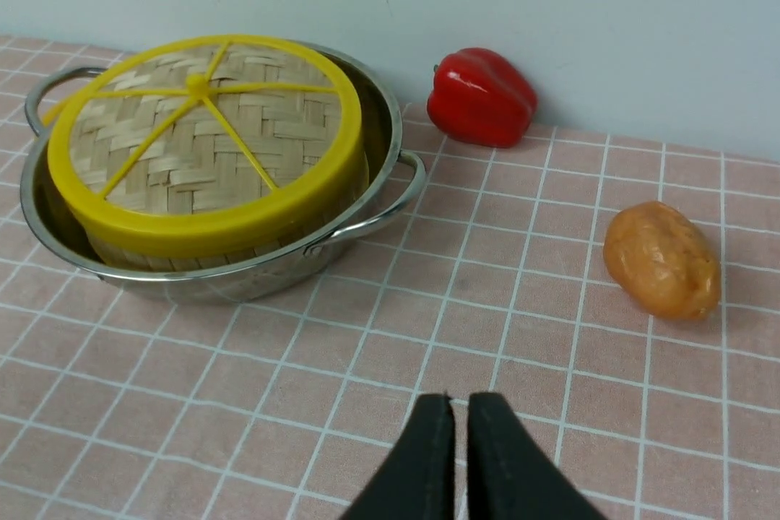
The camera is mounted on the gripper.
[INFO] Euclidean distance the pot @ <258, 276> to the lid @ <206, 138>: 10.3 centimeters
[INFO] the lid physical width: 21.6 centimeters
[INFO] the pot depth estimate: 44.5 centimeters
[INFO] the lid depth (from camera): 45.4 centimeters
